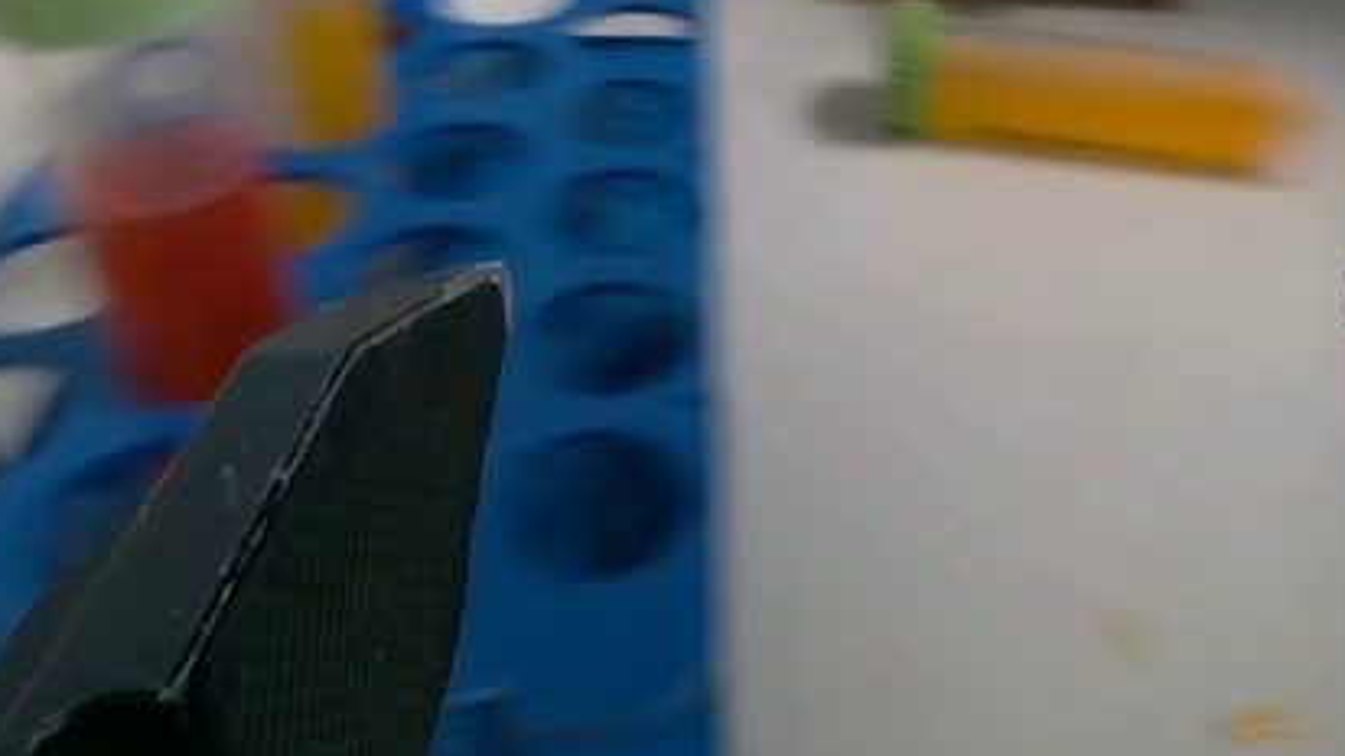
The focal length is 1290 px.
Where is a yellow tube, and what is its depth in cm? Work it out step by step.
Location: (962, 86)
Edges: (889, 64), (1289, 139)
Size in pixels = sqrt((1289 - 889)^2 + (139 - 64)^2) = 407 px
Actual size: about 10.7 cm
Distance = focal length * actual size / size in pixels = 1290 * 10.7 / 407 = 33.9 cm
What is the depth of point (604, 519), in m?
0.198
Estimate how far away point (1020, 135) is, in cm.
33.8
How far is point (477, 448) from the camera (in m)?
0.094
